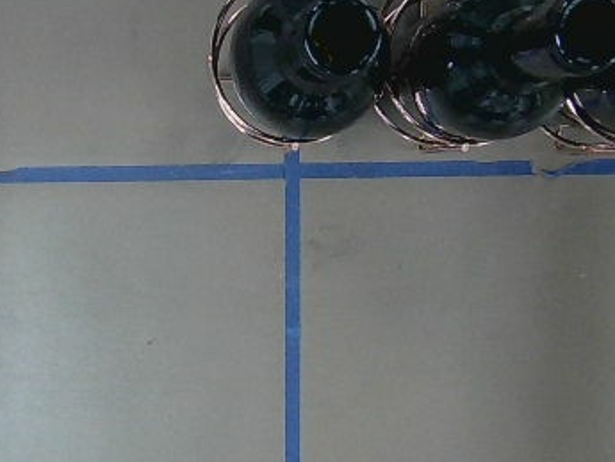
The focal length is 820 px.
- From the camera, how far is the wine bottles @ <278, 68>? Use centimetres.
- 33.7 cm.
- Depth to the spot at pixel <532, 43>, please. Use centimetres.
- 29.9 cm.
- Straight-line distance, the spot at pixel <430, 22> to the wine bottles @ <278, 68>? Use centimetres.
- 8.7 cm.
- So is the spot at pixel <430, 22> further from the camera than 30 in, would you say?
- Nope.
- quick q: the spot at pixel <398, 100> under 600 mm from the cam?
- Yep.
